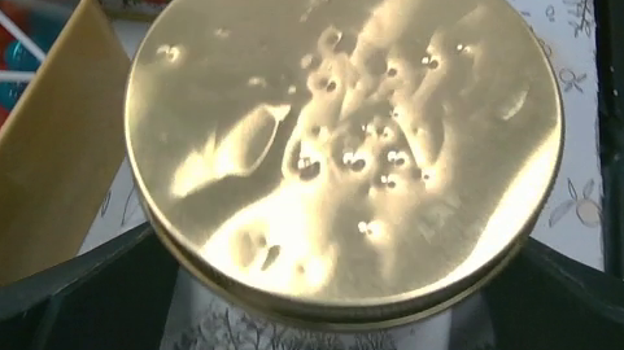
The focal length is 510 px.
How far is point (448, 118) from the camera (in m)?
0.091
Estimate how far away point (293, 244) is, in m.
0.081
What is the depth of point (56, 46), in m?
0.122
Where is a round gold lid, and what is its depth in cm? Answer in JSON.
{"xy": [344, 110], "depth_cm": 9.2}
